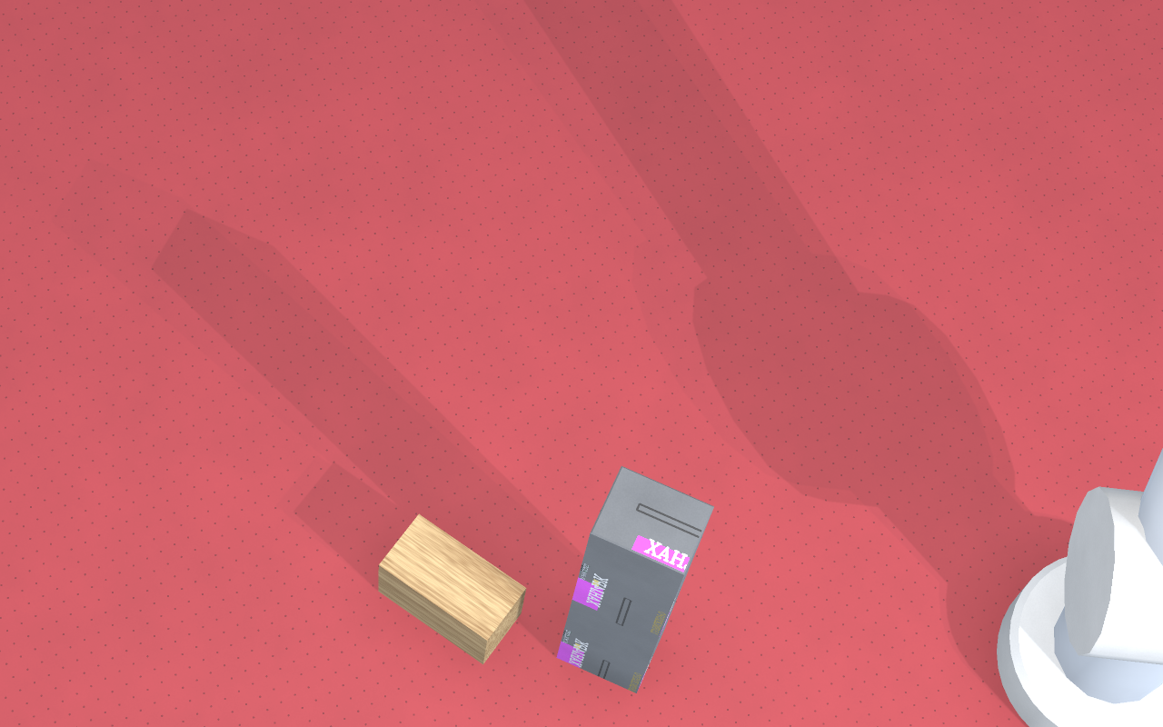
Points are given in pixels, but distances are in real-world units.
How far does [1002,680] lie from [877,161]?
33.9 centimetres

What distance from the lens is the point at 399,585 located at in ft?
3.888

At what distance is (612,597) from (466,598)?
11.4 centimetres

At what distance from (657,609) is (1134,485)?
1.177ft

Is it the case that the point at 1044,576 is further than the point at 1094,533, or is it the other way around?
the point at 1044,576

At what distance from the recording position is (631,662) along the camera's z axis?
1.163 m

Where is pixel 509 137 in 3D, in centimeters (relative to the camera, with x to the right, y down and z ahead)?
(-4.5, -13.9, 134.7)

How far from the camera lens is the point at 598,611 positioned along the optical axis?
43.98 inches

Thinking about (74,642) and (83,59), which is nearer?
(74,642)

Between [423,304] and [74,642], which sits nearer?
[74,642]

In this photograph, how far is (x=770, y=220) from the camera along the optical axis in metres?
1.339

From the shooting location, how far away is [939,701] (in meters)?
1.221

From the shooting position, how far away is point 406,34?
1.372 metres

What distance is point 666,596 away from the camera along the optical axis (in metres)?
1.059

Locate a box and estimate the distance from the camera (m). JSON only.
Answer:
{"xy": [631, 577], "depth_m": 1.056}

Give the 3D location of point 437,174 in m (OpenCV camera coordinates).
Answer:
(-0.088, -0.115, 1.332)

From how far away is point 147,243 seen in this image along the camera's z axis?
1.295 metres

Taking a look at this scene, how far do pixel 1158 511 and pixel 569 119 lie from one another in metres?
0.472
